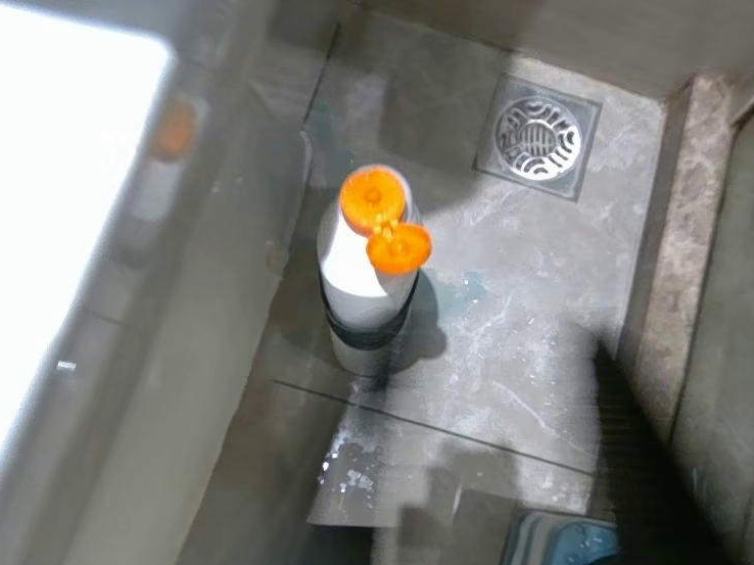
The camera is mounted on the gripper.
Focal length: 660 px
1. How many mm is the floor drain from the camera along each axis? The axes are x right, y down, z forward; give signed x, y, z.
(100, -221, 616)
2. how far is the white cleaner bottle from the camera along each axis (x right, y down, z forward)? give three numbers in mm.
(-27, -58, 308)
